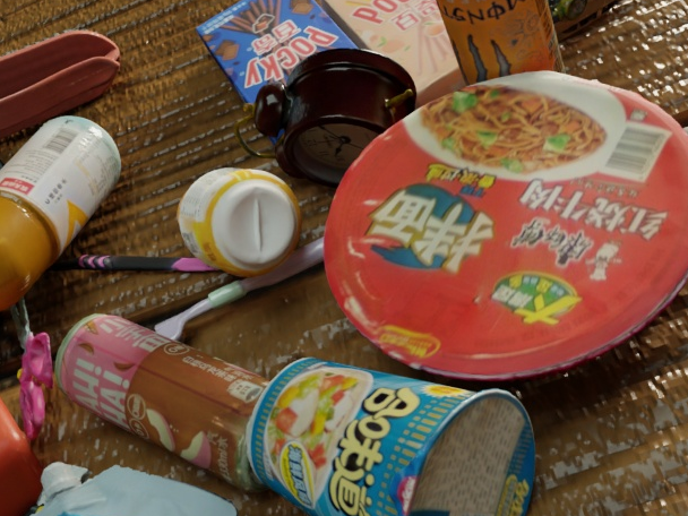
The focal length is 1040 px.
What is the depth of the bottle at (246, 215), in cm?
63.2
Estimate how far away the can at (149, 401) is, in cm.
57.7
